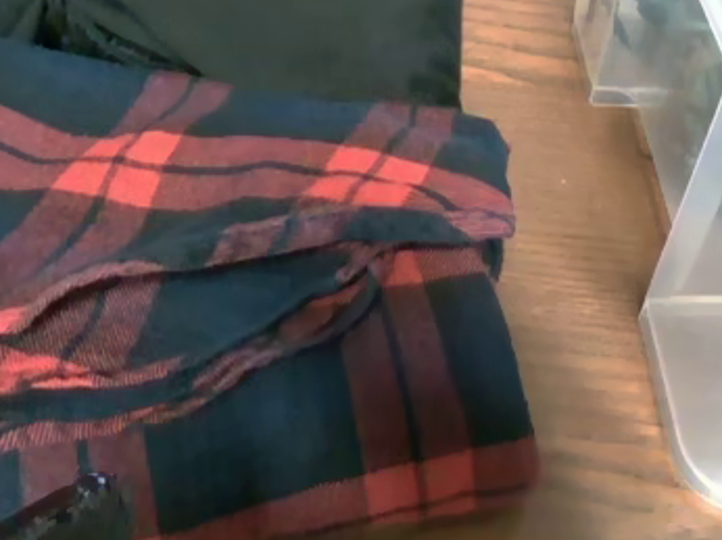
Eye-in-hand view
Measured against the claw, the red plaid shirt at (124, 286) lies left.
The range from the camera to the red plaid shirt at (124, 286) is 7.1 in.
